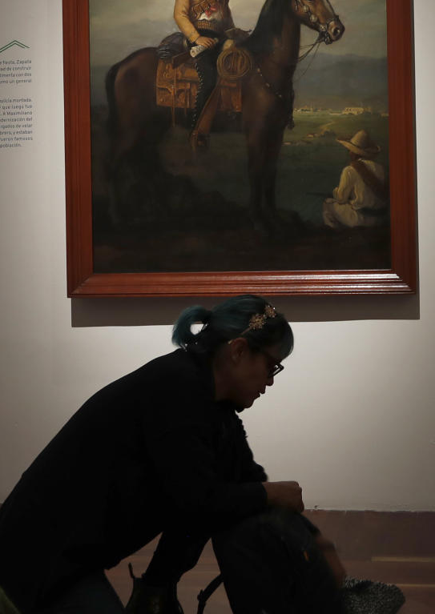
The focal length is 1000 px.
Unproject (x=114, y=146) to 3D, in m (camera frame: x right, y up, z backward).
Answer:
(-0.56, 0.88, -5.44)

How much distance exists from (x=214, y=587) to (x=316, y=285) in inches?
85.5

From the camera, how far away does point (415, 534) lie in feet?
16.4

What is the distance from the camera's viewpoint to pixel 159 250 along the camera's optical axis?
5.46 m

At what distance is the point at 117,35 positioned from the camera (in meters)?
5.40

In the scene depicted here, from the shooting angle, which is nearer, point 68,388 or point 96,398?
point 96,398

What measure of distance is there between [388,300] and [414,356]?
0.33 meters

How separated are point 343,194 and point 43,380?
1964 millimetres

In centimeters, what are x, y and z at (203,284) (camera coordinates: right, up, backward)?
(-7, 12, -540)

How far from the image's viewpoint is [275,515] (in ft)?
11.2

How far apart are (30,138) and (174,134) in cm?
84

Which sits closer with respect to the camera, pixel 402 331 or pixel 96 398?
pixel 96 398

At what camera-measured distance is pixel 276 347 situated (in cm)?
340

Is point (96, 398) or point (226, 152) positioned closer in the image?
point (96, 398)

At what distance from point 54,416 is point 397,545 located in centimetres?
202

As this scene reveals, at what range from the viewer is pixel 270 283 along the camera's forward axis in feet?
17.6

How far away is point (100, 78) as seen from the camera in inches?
214

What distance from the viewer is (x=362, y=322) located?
5.37 m

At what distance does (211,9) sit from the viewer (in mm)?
5307

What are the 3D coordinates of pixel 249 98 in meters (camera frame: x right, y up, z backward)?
(0.17, 1.11, -5.30)

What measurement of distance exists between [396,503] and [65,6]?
10.6ft
